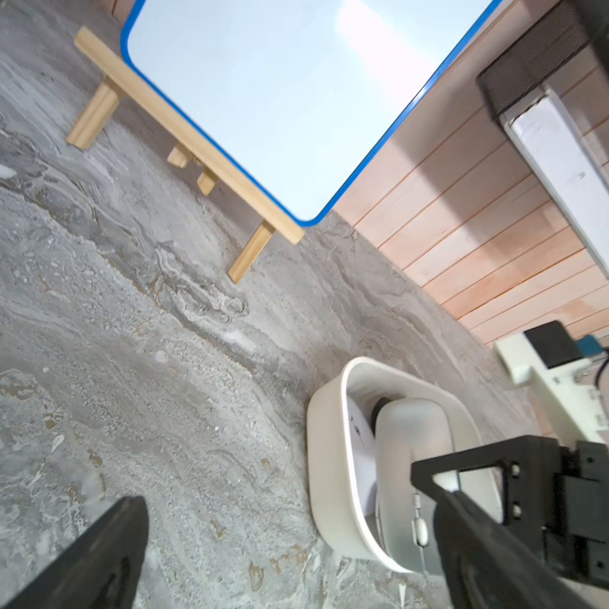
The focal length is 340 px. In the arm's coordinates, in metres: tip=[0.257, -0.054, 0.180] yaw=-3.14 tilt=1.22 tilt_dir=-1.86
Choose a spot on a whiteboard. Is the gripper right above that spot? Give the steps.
Whiteboard: pixel (277, 90)
Where the gripper would land: (115, 548)
Offset right in the image ≈ -0.002 m
Offset up in the image ≈ 0.284 m
Image right, in the arm's axes = (cos(yaw), sin(yaw)) = (cos(-3.14), sin(-3.14)) = (-1.000, -0.002)
Image up, in the arm's axes = (-sin(yaw), cos(yaw)) = (0.002, -1.000)
Move = offset right × image right + offset up × image up = -0.002 × (-1.000, -0.002) + 0.284 × (0.002, -1.000) = (0.003, -0.284) m
Target = tip + move = (0.257, -0.054) + (0.003, -0.284) = (0.260, -0.338) m
Length of the move = √(0.003² + (-0.284)²) = 0.284 m
Lined up (within 0.02 m)? 0.284 ≥ 0.02, so no
